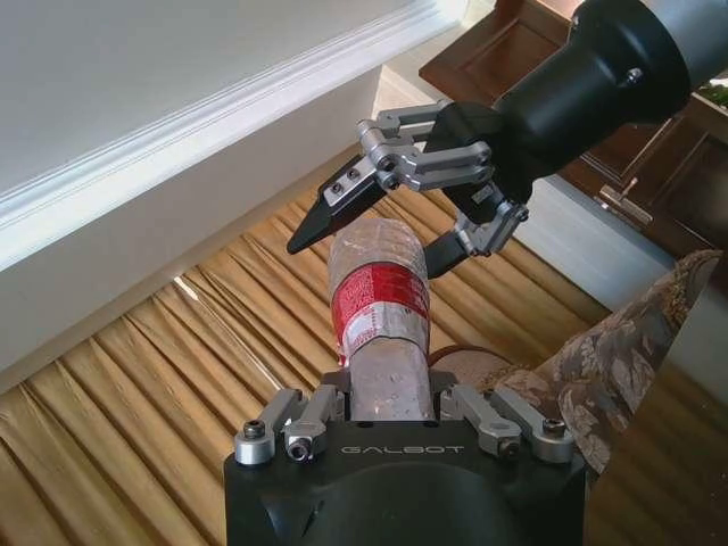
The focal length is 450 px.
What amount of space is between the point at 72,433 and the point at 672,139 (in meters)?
3.01

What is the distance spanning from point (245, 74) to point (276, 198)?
0.78 metres

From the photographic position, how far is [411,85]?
2319 millimetres

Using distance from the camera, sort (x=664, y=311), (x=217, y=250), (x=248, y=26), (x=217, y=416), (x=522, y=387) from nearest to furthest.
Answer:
(x=664, y=311), (x=522, y=387), (x=248, y=26), (x=217, y=416), (x=217, y=250)

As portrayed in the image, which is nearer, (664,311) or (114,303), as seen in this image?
(664,311)

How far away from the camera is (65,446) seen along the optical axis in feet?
6.36

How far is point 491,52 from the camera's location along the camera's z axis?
222.0 cm

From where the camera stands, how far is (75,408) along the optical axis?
2.02 metres

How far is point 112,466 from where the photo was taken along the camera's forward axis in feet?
6.34

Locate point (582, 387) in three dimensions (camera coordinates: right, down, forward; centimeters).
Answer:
(61.9, 30.8, 126.9)

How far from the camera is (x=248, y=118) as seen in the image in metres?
1.98

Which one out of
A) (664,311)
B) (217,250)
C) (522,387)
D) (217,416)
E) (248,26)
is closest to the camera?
(664,311)

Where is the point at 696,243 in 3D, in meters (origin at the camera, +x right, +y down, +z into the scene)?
(1.366, -0.145, 1.832)

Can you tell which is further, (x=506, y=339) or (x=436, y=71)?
(x=506, y=339)

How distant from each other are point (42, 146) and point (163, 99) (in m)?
0.47

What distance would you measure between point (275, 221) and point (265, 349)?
33.47 inches

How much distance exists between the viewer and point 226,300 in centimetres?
242.8

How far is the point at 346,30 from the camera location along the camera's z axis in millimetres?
2337

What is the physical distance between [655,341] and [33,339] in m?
2.15

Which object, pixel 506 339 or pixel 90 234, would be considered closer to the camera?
pixel 90 234

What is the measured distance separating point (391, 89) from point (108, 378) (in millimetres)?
2048

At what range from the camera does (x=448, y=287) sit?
2.72 m

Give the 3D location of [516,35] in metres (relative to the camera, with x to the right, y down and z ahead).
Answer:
(0.778, -1.248, 2.283)
